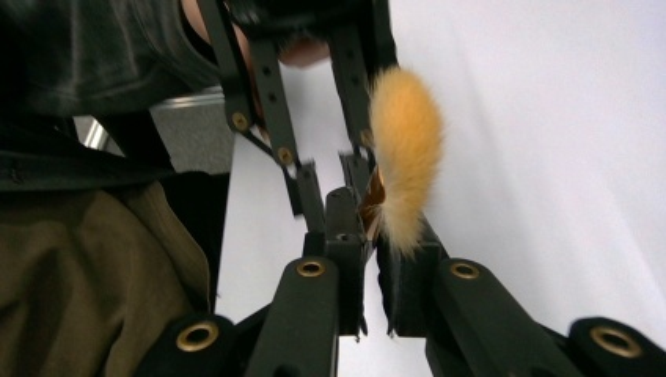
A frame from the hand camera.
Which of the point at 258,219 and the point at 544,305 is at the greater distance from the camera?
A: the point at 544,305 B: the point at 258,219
B: the point at 258,219
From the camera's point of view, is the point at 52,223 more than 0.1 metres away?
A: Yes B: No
A: Yes
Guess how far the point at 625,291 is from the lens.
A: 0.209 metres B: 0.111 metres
A: 0.209 metres
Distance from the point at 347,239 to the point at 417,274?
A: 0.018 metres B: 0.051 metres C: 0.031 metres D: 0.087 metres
A: 0.018 metres
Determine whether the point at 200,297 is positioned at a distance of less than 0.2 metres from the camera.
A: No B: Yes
A: No
